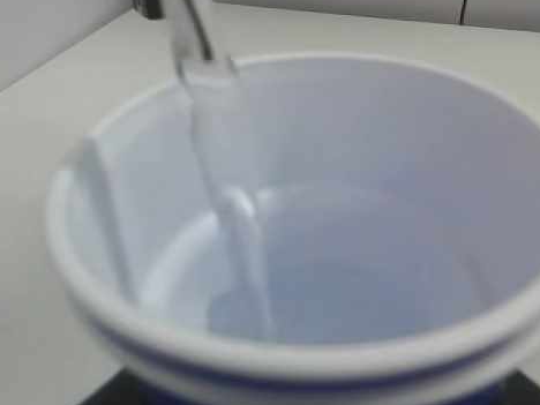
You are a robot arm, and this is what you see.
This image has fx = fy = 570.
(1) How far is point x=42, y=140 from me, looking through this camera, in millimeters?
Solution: ~432 millimeters
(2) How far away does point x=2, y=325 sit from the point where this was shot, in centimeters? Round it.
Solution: ~28 centimeters
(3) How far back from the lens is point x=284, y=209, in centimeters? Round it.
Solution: ~12 centimeters
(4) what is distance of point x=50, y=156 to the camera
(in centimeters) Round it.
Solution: ~41 centimeters
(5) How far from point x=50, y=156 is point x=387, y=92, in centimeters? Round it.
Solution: ~35 centimeters
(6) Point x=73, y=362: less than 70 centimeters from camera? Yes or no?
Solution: yes
